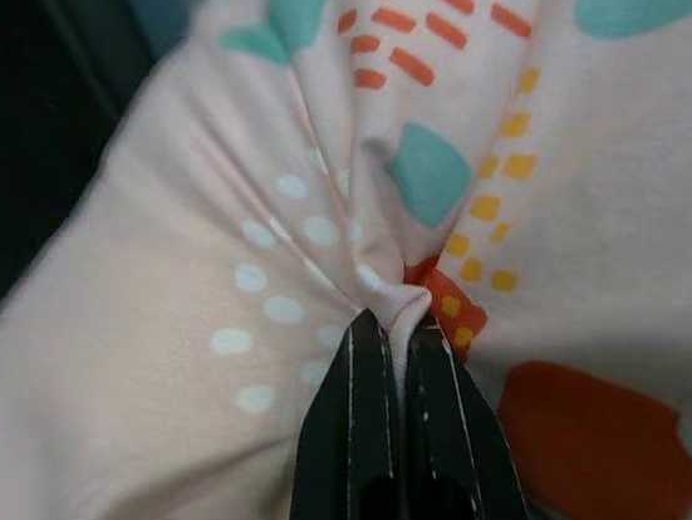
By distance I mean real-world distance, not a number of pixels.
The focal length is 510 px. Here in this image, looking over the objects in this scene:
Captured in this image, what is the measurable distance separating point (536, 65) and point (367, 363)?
0.06 m

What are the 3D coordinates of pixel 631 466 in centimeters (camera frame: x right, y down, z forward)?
(4.1, 3.0, 7.3)

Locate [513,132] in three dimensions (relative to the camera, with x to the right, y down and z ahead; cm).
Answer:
(3.0, -2.3, 9.2)

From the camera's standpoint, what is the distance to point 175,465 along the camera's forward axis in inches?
3.42

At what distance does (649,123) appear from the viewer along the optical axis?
7.0 centimetres

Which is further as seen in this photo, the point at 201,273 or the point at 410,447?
the point at 201,273

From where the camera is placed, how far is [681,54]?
69 mm

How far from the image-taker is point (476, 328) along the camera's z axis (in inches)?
3.66

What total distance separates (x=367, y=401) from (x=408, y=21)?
0.248 feet

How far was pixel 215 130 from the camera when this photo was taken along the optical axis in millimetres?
117

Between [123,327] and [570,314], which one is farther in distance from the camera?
[123,327]

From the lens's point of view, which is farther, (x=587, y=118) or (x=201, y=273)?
(x=201, y=273)

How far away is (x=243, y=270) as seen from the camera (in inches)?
4.26

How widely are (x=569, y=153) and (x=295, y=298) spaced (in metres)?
0.06

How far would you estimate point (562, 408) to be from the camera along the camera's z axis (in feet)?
0.26

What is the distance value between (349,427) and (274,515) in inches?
1.10

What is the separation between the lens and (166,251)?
0.11 metres

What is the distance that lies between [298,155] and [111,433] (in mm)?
65

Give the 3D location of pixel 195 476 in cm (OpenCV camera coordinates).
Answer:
(-2.5, 3.6, 8.7)

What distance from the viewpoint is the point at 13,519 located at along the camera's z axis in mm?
85
